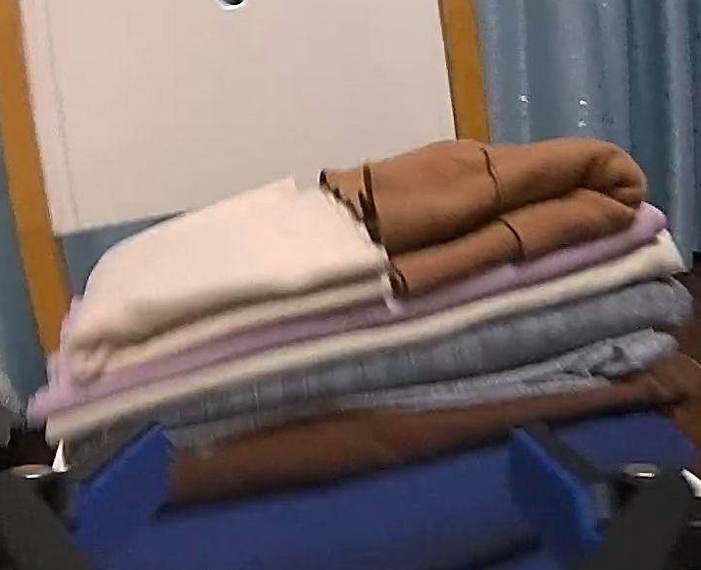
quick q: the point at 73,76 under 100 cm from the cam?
yes
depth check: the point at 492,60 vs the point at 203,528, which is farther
the point at 492,60
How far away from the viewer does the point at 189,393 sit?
about 24.4 cm
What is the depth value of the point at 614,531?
about 8.3 cm
